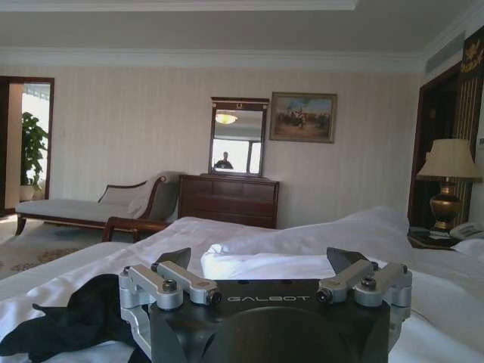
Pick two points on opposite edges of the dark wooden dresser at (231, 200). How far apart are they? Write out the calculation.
Real size: about 111.7 cm
Opposite edges: (179, 197), (277, 203)
Apparent size = sqrt((277 - 179)^2 + (203 - 197)^2) = 98 px
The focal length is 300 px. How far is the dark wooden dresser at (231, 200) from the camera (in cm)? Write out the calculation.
Depth = focal length * real size / apparent size = 300 * 111.7 / 98 = 341.9 cm
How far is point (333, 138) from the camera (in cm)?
363.9
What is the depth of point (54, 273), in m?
1.31
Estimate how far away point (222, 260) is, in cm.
60.9
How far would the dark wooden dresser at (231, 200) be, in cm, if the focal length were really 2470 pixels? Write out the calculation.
Depth = focal length * real size / apparent size = 2470 * 111.7 / 98 = 2815.3 cm
